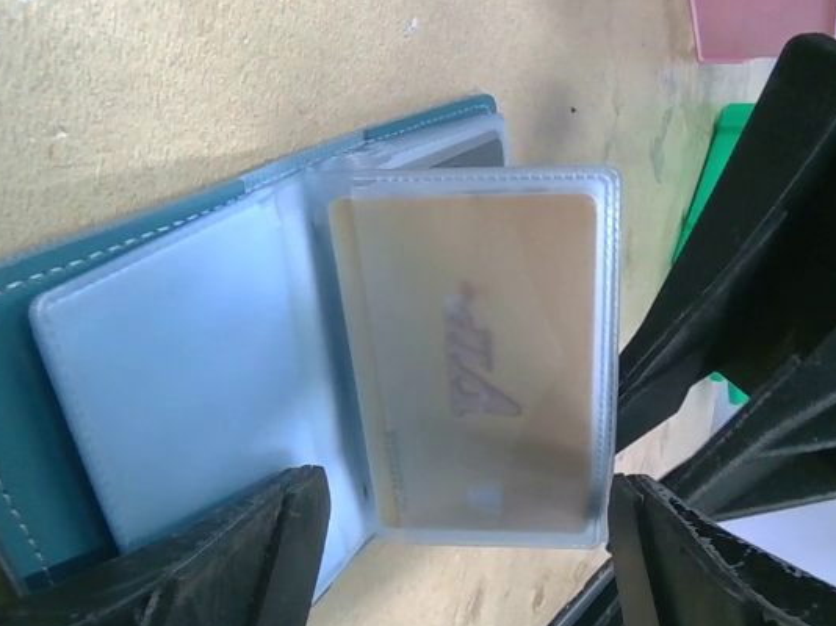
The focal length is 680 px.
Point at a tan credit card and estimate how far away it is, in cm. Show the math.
Pixel: (465, 266)
Opposite edges: (354, 362), (594, 362)
Apparent size = 594 - 354 = 240 px
Physical size ≈ 5.1 cm
Distance = focal length · physical size / apparent size = 680 · 5.1 / 240 = 14.4 cm
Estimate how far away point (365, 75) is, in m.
0.15
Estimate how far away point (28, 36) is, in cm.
9.4
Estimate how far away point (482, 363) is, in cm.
14.1
